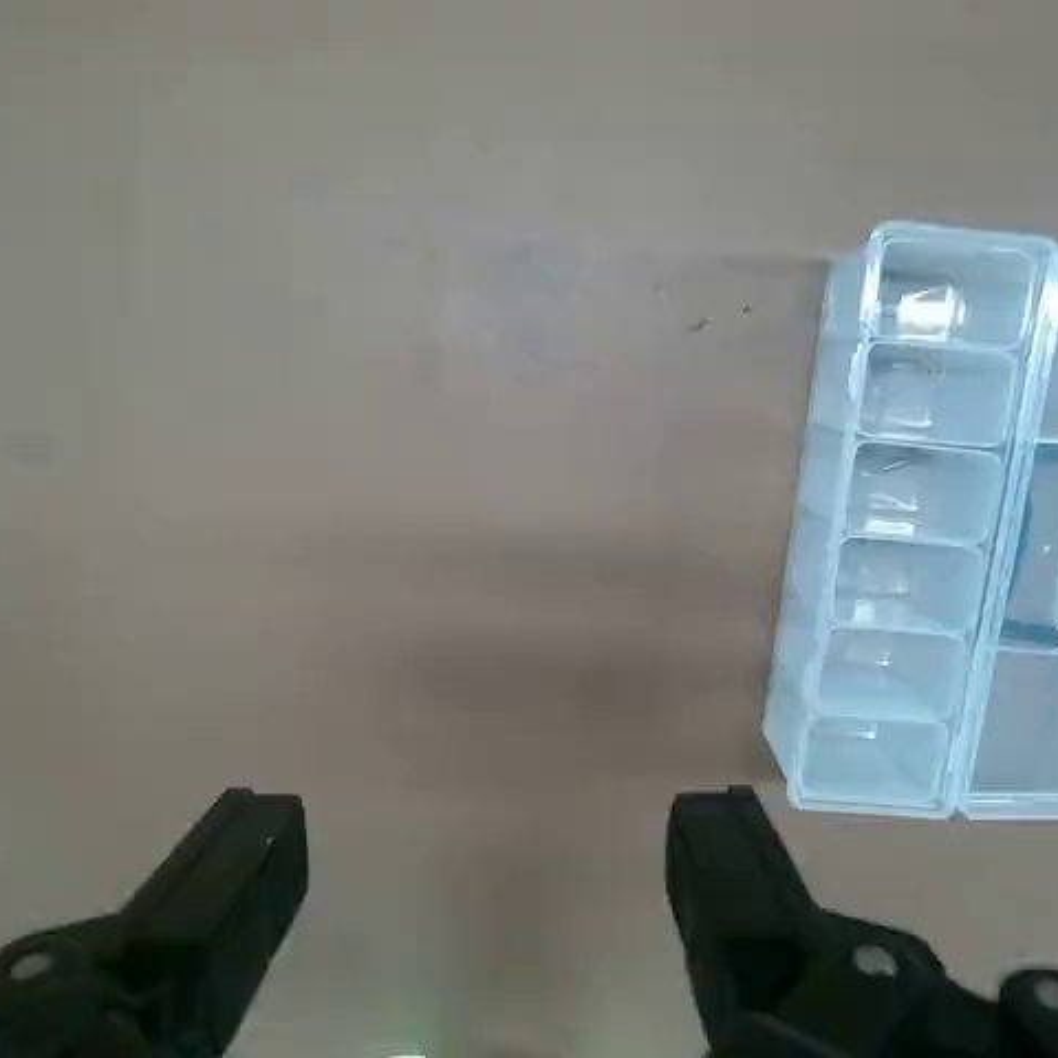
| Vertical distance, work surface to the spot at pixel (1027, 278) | 86 mm |
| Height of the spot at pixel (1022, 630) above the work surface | 68 mm |
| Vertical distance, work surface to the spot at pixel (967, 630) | 78 mm |
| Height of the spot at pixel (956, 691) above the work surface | 78 mm |
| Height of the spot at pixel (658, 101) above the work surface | 0 mm |
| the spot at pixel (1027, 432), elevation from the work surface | 95 mm |
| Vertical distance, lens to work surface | 593 mm |
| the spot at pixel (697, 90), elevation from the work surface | 0 mm |
